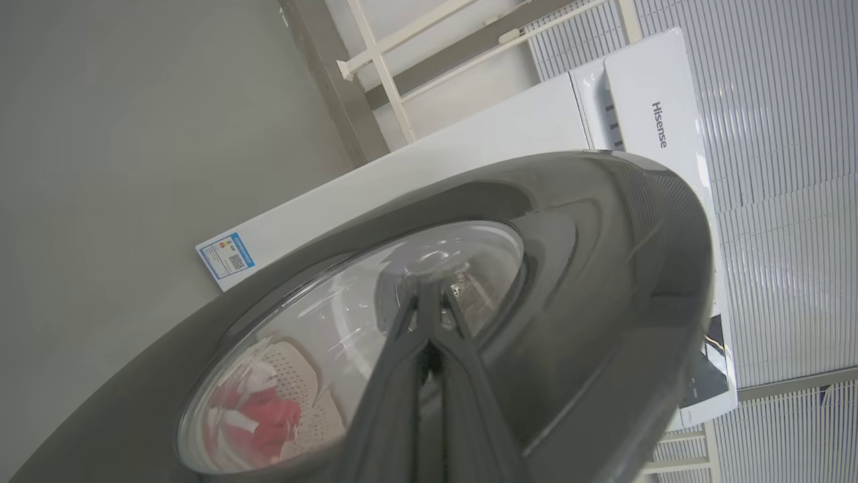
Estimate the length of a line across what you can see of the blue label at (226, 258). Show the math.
Actual size ≈ 6.9 cm
Endpoints: (218, 239), (233, 274)
Apparent size = √((233 − 218)² + (274 − 239)²) = 38 px
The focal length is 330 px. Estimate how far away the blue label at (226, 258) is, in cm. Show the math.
Depth = focal length × actual size ÷ apparent size = 330 × 6.9 ÷ 38 = 59.9 cm
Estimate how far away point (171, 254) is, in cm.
56.5
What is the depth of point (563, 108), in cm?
41.4
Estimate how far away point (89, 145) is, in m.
0.467
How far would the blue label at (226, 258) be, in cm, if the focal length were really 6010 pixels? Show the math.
Depth = focal length × actual size ÷ apparent size = 6010 × 6.9 ÷ 38 = 1091.3 cm
